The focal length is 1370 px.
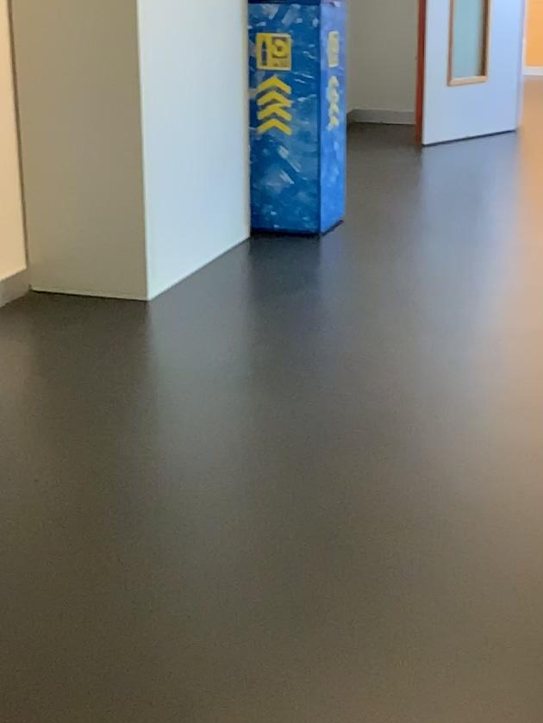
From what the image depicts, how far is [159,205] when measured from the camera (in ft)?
14.0

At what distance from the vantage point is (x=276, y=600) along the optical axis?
7.80ft

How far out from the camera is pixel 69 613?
2.34 meters

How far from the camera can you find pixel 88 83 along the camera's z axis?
418cm

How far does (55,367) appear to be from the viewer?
3650 mm

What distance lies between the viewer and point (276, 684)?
2109 millimetres

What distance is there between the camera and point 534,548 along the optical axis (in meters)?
2.56

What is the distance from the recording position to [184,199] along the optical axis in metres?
4.51

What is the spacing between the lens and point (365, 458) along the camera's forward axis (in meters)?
3.00
